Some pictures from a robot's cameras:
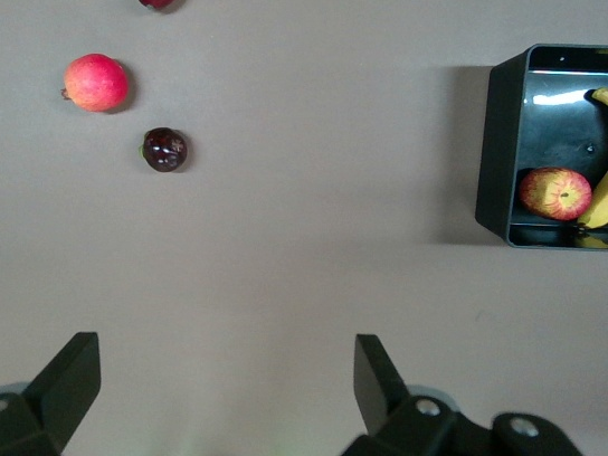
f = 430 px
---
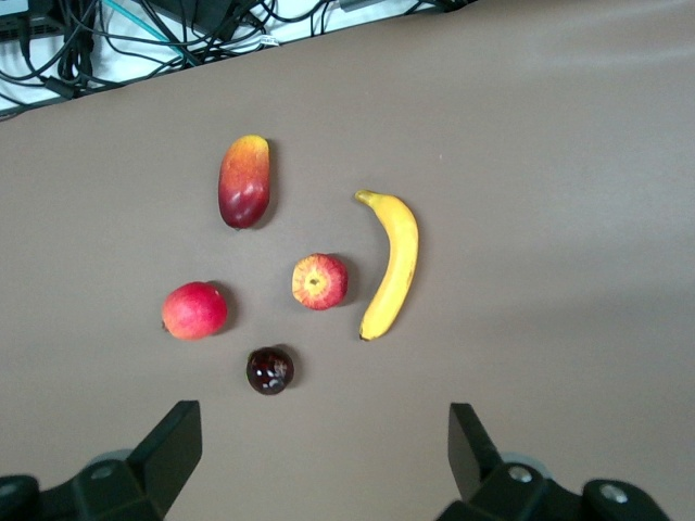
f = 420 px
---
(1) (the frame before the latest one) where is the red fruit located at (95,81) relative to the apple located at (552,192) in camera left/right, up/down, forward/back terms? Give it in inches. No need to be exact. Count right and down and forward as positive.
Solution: (-23, -6, +0)
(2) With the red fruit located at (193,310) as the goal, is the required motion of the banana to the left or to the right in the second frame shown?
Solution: left
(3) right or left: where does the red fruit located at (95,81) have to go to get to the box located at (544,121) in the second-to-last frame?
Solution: right
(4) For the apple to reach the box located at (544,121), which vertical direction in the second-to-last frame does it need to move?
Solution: up
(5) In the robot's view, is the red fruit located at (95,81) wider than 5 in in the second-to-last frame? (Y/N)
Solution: N
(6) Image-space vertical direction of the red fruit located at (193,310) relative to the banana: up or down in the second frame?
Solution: down
